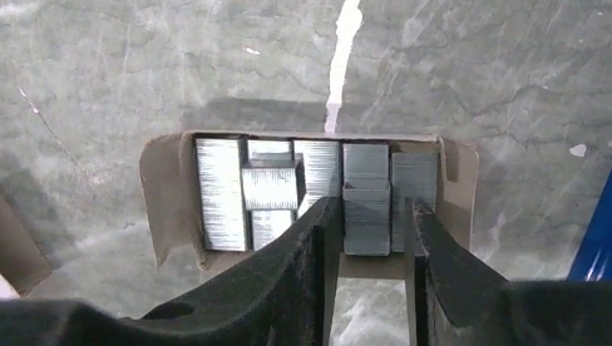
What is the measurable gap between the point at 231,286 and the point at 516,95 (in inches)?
3.68

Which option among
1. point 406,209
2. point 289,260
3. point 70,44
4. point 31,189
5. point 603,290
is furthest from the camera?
point 31,189

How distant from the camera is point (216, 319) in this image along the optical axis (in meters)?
0.073

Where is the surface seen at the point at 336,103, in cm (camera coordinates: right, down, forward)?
(0.9, -1.9, 15.1)

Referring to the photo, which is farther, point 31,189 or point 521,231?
point 31,189

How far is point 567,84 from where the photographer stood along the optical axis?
0.137 meters

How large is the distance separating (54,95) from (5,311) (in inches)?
5.60

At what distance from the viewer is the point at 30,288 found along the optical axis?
186 mm

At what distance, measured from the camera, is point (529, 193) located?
150 mm

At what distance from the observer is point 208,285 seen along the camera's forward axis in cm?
9.4

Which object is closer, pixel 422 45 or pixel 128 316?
pixel 422 45

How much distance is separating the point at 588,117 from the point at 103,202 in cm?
14.5

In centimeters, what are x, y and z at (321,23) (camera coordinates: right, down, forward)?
(0.4, -4.0, 14.4)

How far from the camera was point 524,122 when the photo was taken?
0.468 feet

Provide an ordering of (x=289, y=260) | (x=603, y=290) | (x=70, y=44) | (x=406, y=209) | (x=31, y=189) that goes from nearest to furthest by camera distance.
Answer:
(x=603, y=290)
(x=289, y=260)
(x=406, y=209)
(x=70, y=44)
(x=31, y=189)

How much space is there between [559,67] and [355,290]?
91 mm

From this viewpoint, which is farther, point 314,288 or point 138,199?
point 138,199

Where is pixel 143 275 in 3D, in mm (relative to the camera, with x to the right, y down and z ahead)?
(-50, 32, 184)

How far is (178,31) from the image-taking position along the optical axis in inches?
5.99

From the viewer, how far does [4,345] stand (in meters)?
0.036

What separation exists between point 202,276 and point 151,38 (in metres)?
0.075

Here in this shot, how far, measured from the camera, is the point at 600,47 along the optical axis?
132 mm

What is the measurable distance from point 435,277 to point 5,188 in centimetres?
14.6
